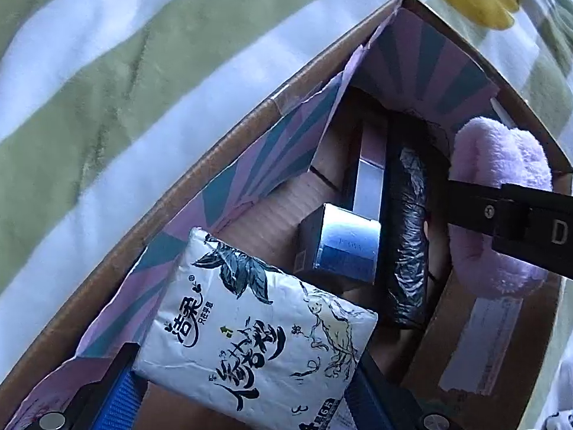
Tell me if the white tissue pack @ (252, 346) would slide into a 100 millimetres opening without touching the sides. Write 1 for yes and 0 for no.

1

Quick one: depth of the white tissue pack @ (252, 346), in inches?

Approximately 3.7 inches.

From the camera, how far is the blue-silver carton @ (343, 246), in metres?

I'd say 0.192 metres.

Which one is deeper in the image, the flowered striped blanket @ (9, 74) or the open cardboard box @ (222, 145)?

the flowered striped blanket

